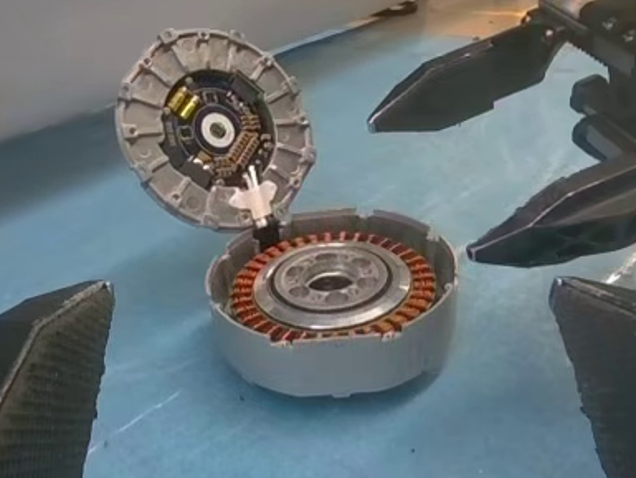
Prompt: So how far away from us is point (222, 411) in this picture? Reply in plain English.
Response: The range from the camera to point (222, 411) is 9.4 inches.

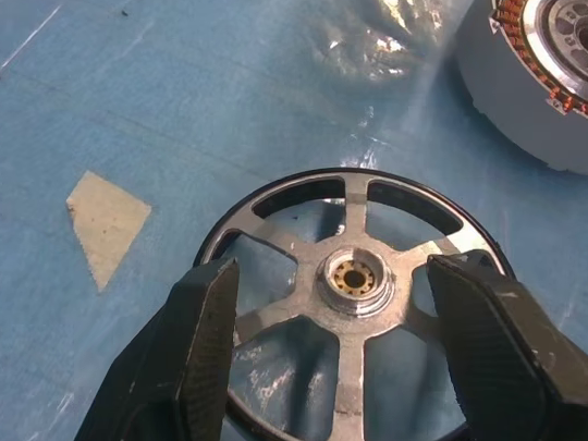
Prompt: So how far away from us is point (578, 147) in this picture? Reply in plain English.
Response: The range from the camera to point (578, 147) is 5.8 inches.

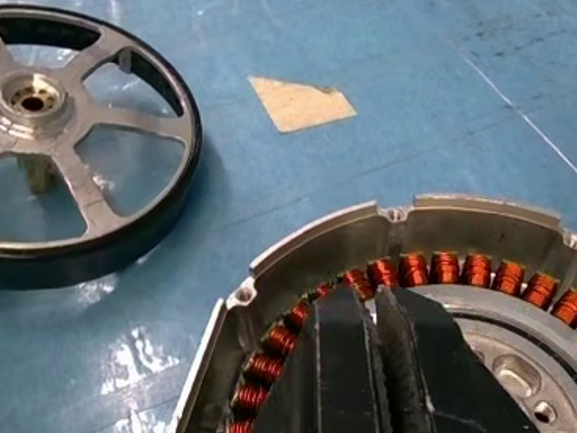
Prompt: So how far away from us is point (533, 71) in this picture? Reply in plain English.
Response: The range from the camera to point (533, 71) is 8.3 inches.

